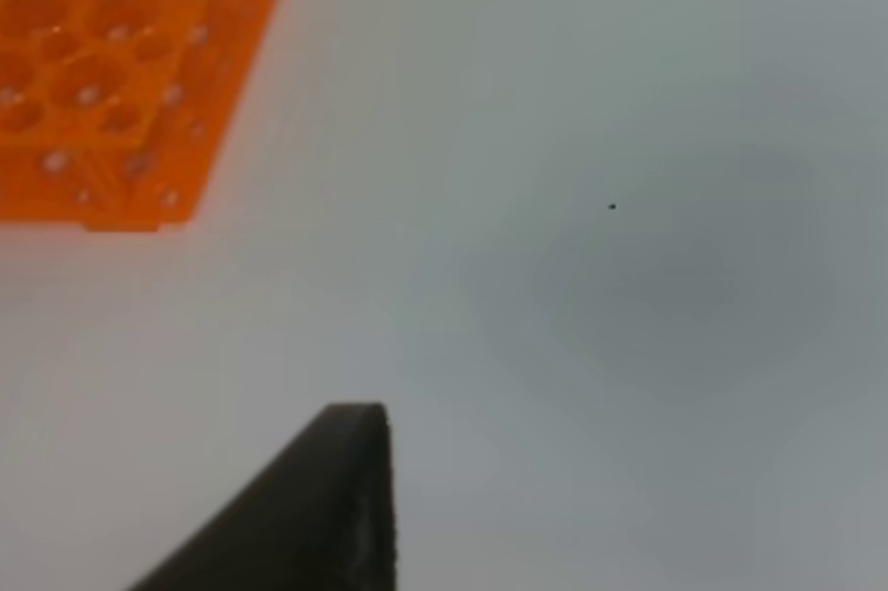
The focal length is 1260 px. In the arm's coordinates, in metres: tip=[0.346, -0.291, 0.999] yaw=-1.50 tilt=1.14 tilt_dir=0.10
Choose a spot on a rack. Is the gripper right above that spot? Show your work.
Rack: pixel (88, 65)
Spot straight below the gripper: below the picture
Error right in the picture ≈ -0.195 m
Error up in the picture ≈ 0.287 m
Picture right, in the arm's axes = (cos(yaw), sin(yaw)) = (cos(-1.50), sin(-1.50)) = (0.071, -0.997)
Picture up, in the arm's axes = (-sin(yaw), cos(yaw)) = (0.997, 0.071)
Move = error right · picture right + error up · picture up = -0.195 · (0.071, -0.997) + 0.287 · (0.997, 0.071) = (0.272, 0.215) m
Goal = tip + move = (0.346, -0.291) + (0.272, 0.215) = (0.618, -0.076) m
Length of the move = √(0.272² + 0.215²) = 0.347 m
Lined up (within 0.02 m)? 0.347 ≥ 0.02, so no
